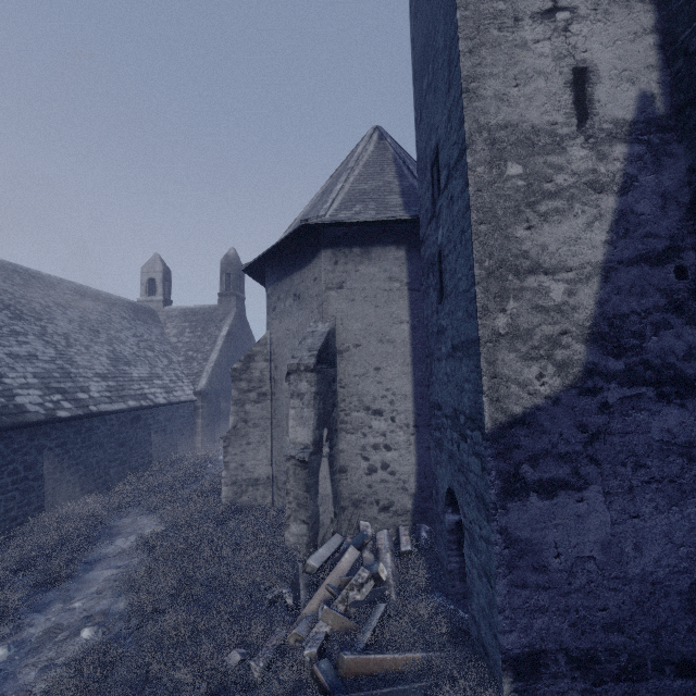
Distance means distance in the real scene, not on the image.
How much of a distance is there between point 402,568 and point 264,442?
544 cm

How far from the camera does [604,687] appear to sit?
3484 millimetres

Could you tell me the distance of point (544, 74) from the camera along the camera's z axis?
13.7 feet

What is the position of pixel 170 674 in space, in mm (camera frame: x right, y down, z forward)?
(-2078, 3819, 4066)

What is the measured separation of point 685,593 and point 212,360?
1969cm

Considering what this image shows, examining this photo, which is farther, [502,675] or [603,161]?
[603,161]

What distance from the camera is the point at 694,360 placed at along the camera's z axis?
376 cm

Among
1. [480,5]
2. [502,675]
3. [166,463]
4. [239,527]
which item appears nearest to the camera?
[502,675]

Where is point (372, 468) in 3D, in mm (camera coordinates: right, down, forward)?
(558, 2741, 7938)

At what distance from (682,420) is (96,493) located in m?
14.3

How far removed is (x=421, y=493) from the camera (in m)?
7.84

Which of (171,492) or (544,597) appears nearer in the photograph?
(544,597)

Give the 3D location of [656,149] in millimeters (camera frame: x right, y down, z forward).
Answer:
(3554, -2288, 4012)

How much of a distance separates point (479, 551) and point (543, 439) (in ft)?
5.24

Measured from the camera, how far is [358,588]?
5.21 metres

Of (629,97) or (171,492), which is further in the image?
(171,492)

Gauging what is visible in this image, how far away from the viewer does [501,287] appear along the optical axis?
394 cm

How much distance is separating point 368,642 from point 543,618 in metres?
2.20

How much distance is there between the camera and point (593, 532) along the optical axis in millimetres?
3635

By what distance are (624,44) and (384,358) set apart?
6.05 m

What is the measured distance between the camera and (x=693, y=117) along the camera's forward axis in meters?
3.86

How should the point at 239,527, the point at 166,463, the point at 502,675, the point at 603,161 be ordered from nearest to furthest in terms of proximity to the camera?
the point at 502,675 < the point at 603,161 < the point at 239,527 < the point at 166,463

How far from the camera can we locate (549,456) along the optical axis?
12.2 feet
